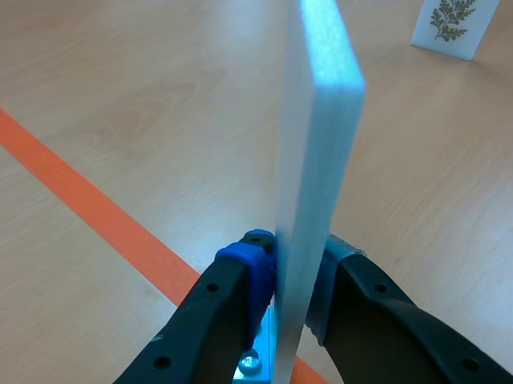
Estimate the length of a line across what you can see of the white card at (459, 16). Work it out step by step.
Real size ≈ 5.5 cm
Opposite edges: (423, 5), (487, 25)
Size in the image = √((487 − 423)² + (25 − 5)²) = 67 px
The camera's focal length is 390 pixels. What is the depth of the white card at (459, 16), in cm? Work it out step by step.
Distance = focal length × real size ÷ size in the image = 390 × 5.5 ÷ 67 = 32.0 cm
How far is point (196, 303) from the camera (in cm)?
9.7
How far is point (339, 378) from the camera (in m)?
0.163
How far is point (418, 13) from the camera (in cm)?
40.0
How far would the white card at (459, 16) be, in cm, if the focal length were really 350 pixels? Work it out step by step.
Distance = focal length × real size ÷ size in the image = 350 × 5.5 ÷ 67 = 28.7 cm
